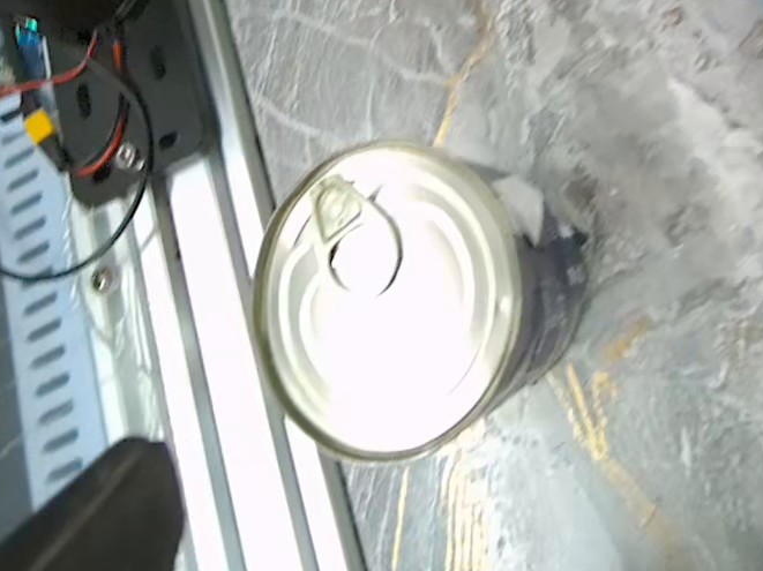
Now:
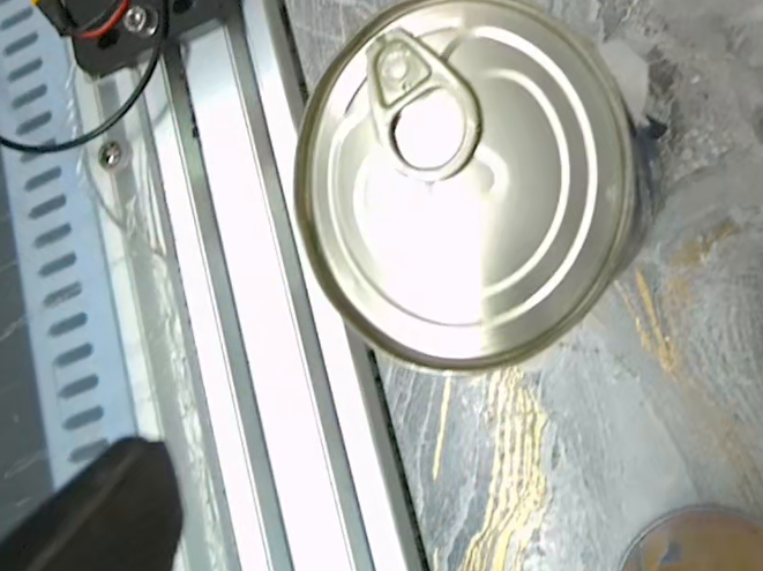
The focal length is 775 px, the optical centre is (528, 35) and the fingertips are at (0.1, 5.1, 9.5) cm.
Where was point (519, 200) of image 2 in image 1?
[437, 314]
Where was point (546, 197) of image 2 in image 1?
[457, 311]
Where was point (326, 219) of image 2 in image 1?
[278, 337]
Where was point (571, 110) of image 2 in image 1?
[474, 237]
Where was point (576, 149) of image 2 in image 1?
[478, 270]
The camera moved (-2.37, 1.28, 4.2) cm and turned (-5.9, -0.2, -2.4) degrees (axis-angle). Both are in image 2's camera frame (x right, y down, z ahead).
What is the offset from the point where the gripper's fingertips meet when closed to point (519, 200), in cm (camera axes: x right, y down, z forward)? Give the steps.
Match in image 1: (437, 314)
Lens distortion: small
Without the rotation = (437, 314) rotated by (5.9, 0.2, 2.4) degrees = (433, 223)
Parallax in x = 433 - 519 = -86 px
Pixels from centre = 433 - 528 = -95 px
Depth = (focal length · move right - pixels from centre · move ahead) / parallax = (775 · (-2.37) - (-95) · 4.2) / (-86) = (-1836.75 - (-399)) / (-86) = -1437.75 / (-86) = 16.7 cm
Right of the camera ≈ -0.2 cm
Down from the camera ≈ 3.3 cm
Offset = (right, down, depth) - fingertips = (-0.2, 3.3, 16.7) - (0.1, 5.1, 9.5) = (-0.3, -1.8, 7.2) cm
Between the fingers? no
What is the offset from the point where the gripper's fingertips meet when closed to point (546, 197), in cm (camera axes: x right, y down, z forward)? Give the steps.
Match in image 1: (457, 311)
Lens distortion: small
Without the rotation = (457, 311) rotated by (5.9, 0.2, 2.4) degrees = (452, 221)
Parallax in x = 452 - 546 = -94 px
Pixels from centre = 452 - 528 = -76 px
Depth = (focal length · move right - pixels from centre · move ahead) / parallax = (775 · (-2.37) - (-76) · 4.2) / (-94) = (-1836.75 - (-319.2)) / (-94) = -1517.55 / (-94) = 16.1 cm
Right of the camera ≈ 0.4 cm
Down from the camera ≈ 3.2 cm
Offset = (right, down, depth) - fingertips = (0.4, 3.2, 16.1) - (0.1, 5.1, 9.5) = (0.3, -1.9, 6.6) cm
Between the fingers? no
